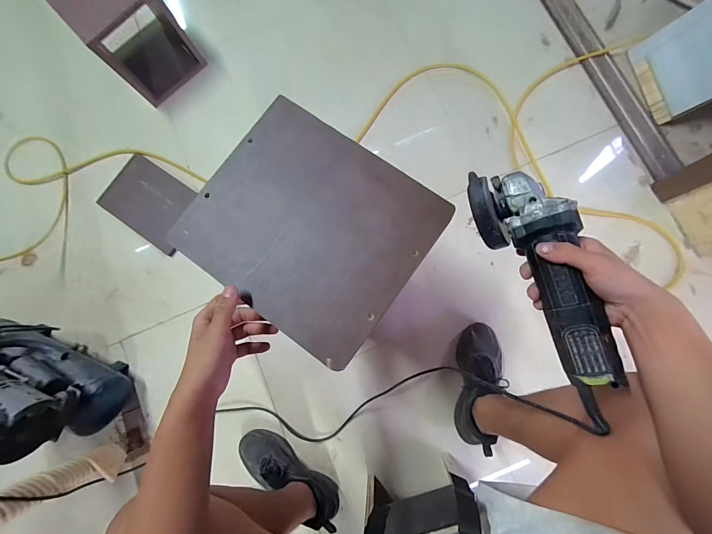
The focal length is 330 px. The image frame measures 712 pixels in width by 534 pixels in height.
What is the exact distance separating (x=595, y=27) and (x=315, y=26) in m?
0.937

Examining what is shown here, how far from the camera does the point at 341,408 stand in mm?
871

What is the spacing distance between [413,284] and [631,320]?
1.917 ft

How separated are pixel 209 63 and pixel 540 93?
3.514 feet

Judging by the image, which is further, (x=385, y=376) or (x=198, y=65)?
(x=198, y=65)

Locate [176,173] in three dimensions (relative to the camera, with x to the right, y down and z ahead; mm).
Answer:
(-565, -292, 1025)

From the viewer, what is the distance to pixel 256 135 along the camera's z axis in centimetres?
46.1

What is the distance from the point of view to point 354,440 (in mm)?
855

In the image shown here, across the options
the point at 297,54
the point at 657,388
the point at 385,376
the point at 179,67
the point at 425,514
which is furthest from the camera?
the point at 297,54

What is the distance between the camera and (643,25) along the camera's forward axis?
3.230 feet

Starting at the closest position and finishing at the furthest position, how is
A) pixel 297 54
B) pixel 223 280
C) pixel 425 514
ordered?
pixel 223 280, pixel 425 514, pixel 297 54

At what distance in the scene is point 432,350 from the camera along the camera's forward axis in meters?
0.907

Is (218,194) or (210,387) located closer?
(210,387)

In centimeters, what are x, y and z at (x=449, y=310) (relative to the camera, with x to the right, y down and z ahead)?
(26.3, 12.4, 91.7)

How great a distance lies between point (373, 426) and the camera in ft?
2.792

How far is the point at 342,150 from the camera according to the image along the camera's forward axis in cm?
44.4

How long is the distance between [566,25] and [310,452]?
1472 mm

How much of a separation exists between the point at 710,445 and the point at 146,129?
4.584ft

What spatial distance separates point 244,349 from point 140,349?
0.669m

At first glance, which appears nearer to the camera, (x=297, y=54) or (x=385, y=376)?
(x=385, y=376)

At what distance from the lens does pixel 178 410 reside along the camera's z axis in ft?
1.152

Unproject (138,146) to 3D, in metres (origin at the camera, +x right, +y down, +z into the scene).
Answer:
(-0.718, -0.399, 1.077)

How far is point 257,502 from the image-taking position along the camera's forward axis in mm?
583
